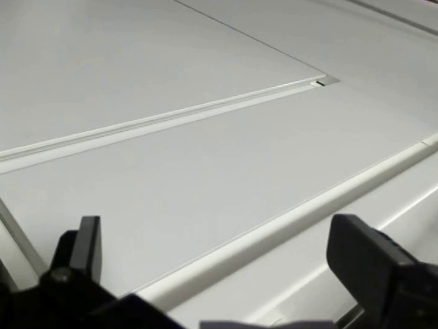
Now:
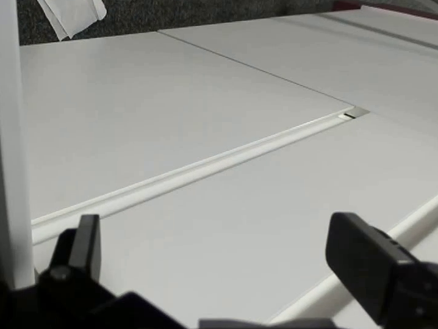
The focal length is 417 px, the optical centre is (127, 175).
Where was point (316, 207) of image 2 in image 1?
[272, 163]
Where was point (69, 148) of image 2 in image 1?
[43, 90]
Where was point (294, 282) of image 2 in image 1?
[239, 224]
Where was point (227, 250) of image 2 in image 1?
[181, 193]
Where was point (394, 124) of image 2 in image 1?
[361, 95]
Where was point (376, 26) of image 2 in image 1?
[365, 1]
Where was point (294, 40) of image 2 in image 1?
[281, 7]
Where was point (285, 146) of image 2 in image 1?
[253, 106]
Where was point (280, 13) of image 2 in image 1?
out of view
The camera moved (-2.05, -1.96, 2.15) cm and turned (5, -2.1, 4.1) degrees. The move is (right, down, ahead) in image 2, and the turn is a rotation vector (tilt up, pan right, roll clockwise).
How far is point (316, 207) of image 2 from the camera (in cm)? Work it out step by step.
Match in image 1: (272, 163)
Lens distortion: small
Without the rotation = (272, 163) rotated by (-5, 2.1, -4.1) degrees = (289, 188)
Shift in x = 289 - 316 = -27 px
Pixels from centre = 289 - 127 = 162 px
Depth = (focal length * move right - pixels from centre * move ahead) / shift = (417 * (-2.05) - 162 * 2.15) / (-27) = (-854.85 - 348.3) / (-27) = -1203.15 / (-27) = 44.6 cm
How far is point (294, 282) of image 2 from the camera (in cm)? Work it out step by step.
Match in image 1: (239, 224)
Lens distortion: small
Without the rotation = (239, 224) rotated by (-5, 2.1, -4.1) degrees = (262, 253)
Shift in x = 262 - 294 = -32 px
Pixels from centre = 262 - 127 = 135 px
Depth = (focal length * move right - pixels from centre * move ahead) / shift = (417 * (-2.05) - 135 * 2.15) / (-32) = (-854.85 - 290.25) / (-32) = -1145.1 / (-32) = 35.8 cm
